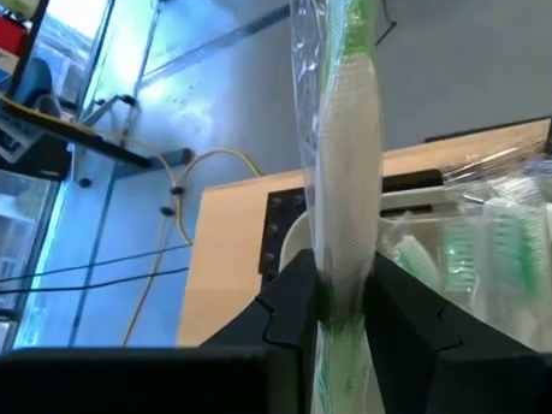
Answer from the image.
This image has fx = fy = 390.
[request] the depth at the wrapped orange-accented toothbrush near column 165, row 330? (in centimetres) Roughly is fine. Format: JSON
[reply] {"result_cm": null}
[request] Between the surface at column 207, row 191 and the surface at column 134, row 126, how far is it? (in centimetres) Roughly is fine. Format: JSON
[reply] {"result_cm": 244}
[request] Compare the depth of the surface at column 399, row 270 and the surface at column 414, row 125; which is closer to the camera? Format: JSON
[reply] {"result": "surface at column 399, row 270"}
